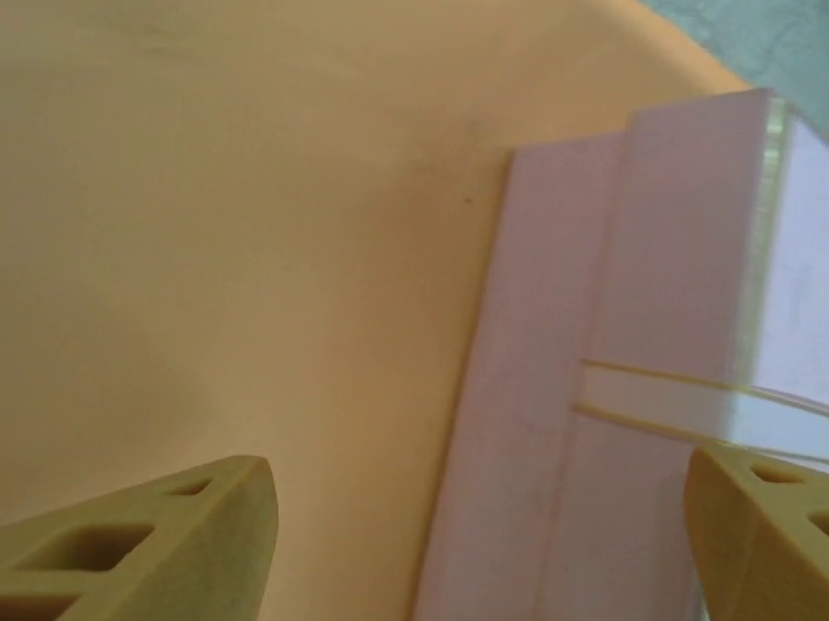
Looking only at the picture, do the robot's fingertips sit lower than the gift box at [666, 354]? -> yes
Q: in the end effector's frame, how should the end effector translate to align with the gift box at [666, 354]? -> 3.3 centimetres right, 0.9 centimetres up
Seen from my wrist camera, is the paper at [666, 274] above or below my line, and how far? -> 2.0 centimetres up
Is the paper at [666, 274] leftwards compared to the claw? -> no
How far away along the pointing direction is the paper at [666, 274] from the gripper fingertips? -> about 2.9 centimetres
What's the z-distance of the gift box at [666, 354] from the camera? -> about 10.8 centimetres
